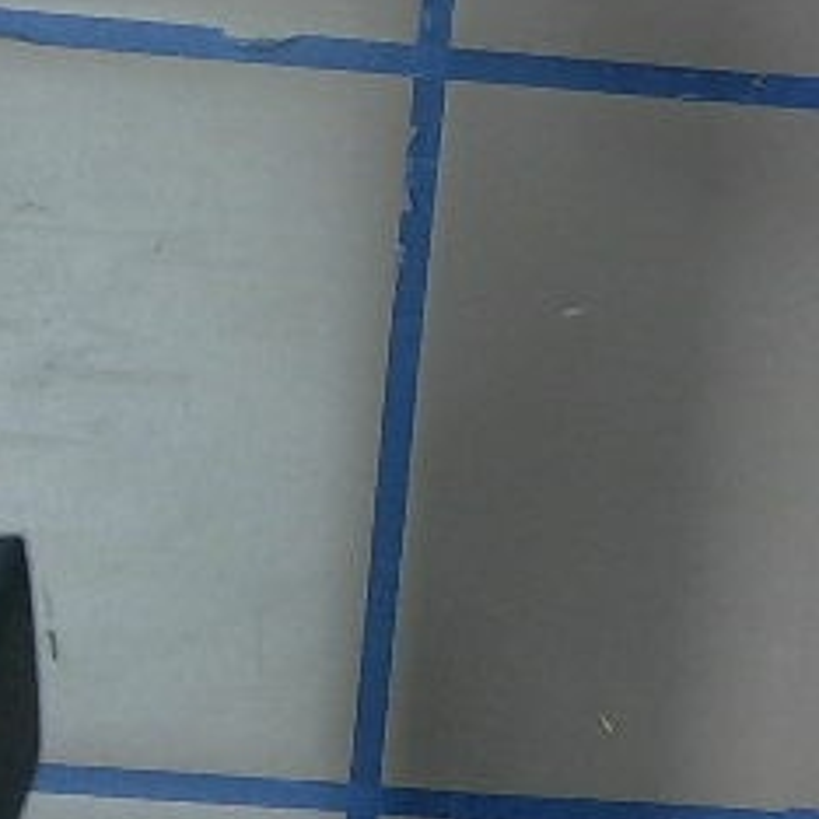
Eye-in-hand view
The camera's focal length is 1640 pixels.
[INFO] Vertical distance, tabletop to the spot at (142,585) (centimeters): 0.0
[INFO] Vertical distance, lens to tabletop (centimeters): 49.4
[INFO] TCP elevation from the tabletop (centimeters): 34.1
